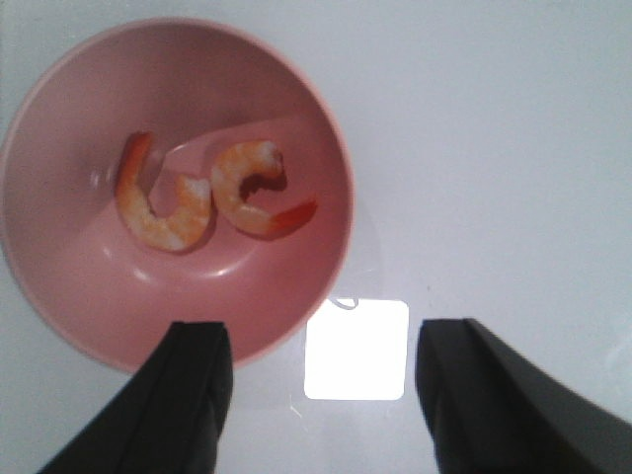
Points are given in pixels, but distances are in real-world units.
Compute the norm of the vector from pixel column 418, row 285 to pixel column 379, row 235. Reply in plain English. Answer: Estimated: 3.4 cm.
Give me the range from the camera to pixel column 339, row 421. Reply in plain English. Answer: It's about 26.1 cm away.
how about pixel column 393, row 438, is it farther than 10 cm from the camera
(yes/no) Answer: yes
